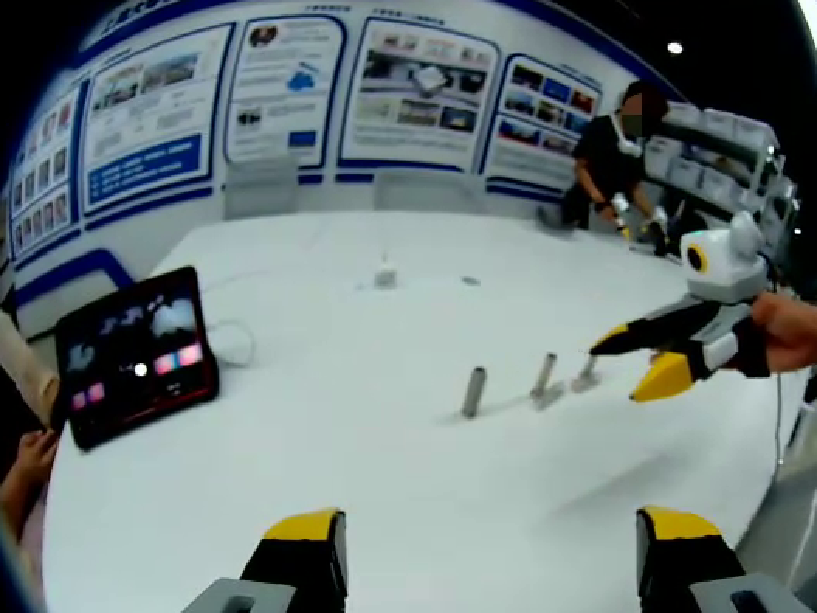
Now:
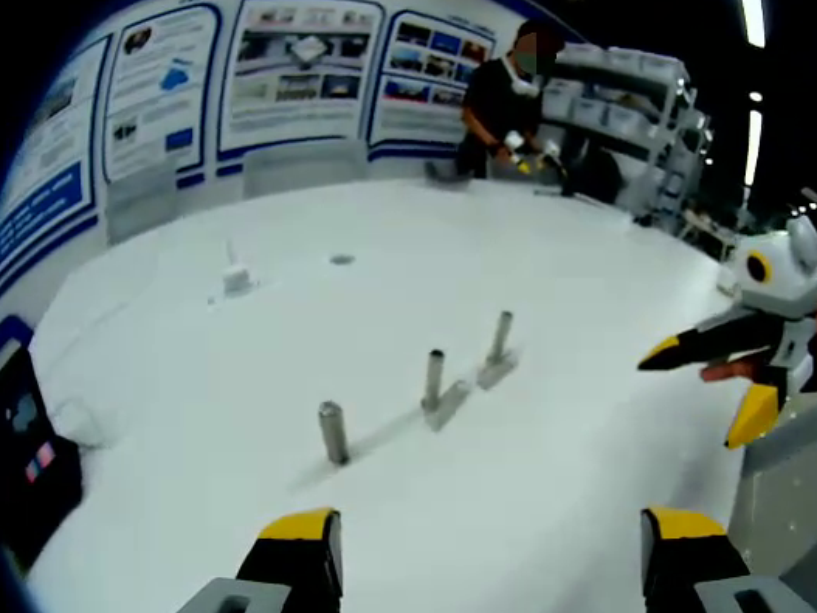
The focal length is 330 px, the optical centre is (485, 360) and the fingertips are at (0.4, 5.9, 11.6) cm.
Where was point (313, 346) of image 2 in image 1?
[452, 338]
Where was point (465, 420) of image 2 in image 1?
[561, 410]
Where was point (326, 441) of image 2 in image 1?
[466, 397]
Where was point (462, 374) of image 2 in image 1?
[562, 378]
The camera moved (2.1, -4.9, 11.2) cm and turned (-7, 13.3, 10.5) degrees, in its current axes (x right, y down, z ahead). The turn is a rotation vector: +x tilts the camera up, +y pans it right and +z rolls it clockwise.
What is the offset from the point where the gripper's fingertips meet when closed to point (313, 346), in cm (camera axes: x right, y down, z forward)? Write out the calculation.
Match in image 1: (452, 338)
Lens distortion: too large to triangulate
Estimated depth ~ 30.1 cm
Right of the camera ~ -17.4 cm
Down from the camera ~ -1.3 cm
Offset = (right, down, depth) - fingertips = (-17.4, -1.3, 30.1) - (0.4, 5.9, 11.6) = (-17.8, -7.2, 18.5) cm
Would the fingertips close on that exact spot? no
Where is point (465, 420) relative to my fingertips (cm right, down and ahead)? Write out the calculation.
Match in image 1: (561, 410)
Lens distortion: small
Corrected for the turn = (561, 410) rotated by (7, -13.3, -10.5) degrees = (487, 361)
Parallax in y = 361 - 420 = -59 px
Pixels from centre = 361 - 360 = 1 px
Depth = (focal length * move down - pixels from centre * move ahead) / parallax = (330 * (-4.9) - 1 * 11.2) / (-59) = (-1617 - 11.2) / (-59) = -1628.2 / (-59) = 27.6 cm
Right of the camera = (x - centre x) * depth / focal length = (465 - 485) * 27.6 / 330 = -1.7 cm
Down from the camera = (y - centre y) * depth / focal length = (420 - 360) * 27.6 / 330 = 5.0 cm
Offset = (right, down, depth) - fingertips = (-1.7, 5.0, 27.6) - (0.4, 5.9, 11.6) = (-2.1, -0.9, 16.0) cm
Would the fingertips close on that exact spot? no
